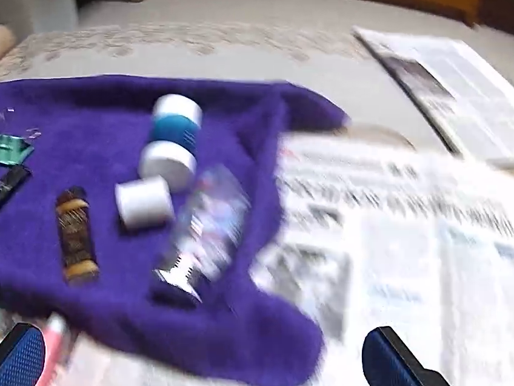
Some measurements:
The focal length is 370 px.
### On which side should I place a label so it stays clear of the green binder clip, left or right?
right

### Does hugging the right side of the frame give less or more clearance from the green binder clip than hugging the left side?
more

